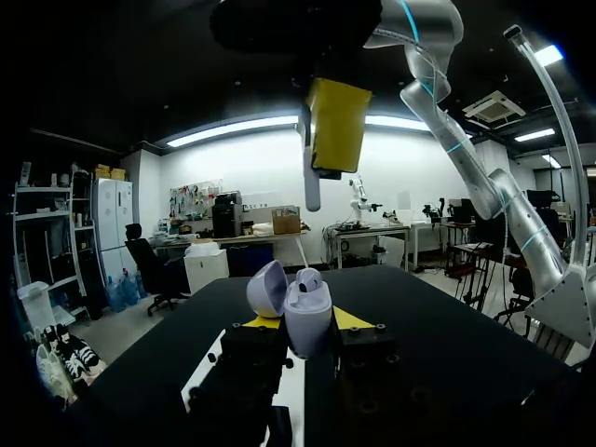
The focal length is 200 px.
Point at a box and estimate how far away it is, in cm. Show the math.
Location: (286, 216)
Opposite edges: (285, 206), (287, 233)
Apparent size = sqrt((287 - 285)**2 + (233 - 206)**2) = 27 px
Actual size ~ 34.8 cm
Distance from the camera = focal length * actual size / apparent size = 200 * 34.8 / 27 = 257.8 cm
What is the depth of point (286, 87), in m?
2.458
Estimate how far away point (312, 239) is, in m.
3.117
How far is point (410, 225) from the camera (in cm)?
245.8
